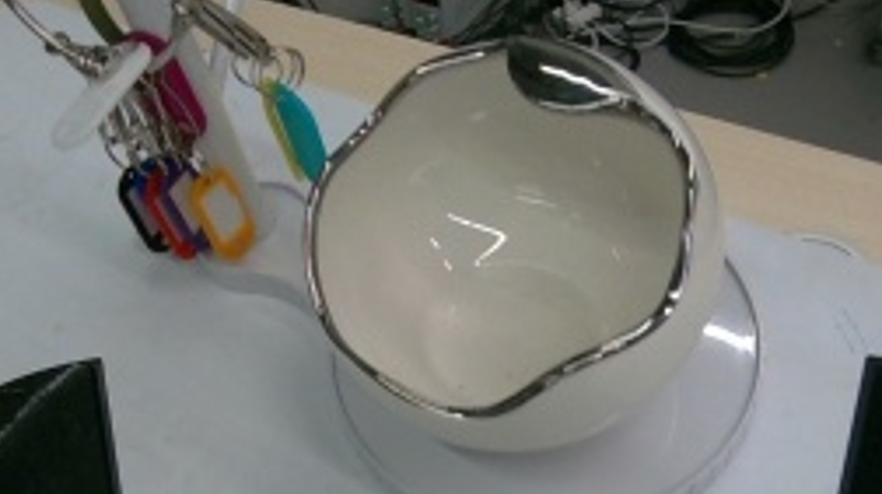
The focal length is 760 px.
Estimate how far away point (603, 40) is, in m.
1.411
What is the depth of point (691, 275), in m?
0.208
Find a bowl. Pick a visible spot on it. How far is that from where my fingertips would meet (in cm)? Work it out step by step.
Where the fingertips would meet: pixel (456, 400), depth ≈ 11.2 cm
Bowl: pixel (516, 239), depth ≈ 29.4 cm
Forward = object depth - fingertip depth = 29.4 - 11.2 = 18.2 cm
Right of the fingertips ≈ 3.8 cm
Down from the fingertips ≈ -5.1 cm
Total distance = sqrt(forward^2 + right^2 + down^2) = sqrt(18.2^2 + 3.8^2 + (-5.1)^2) = 19.3 cm
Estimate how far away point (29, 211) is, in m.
0.413
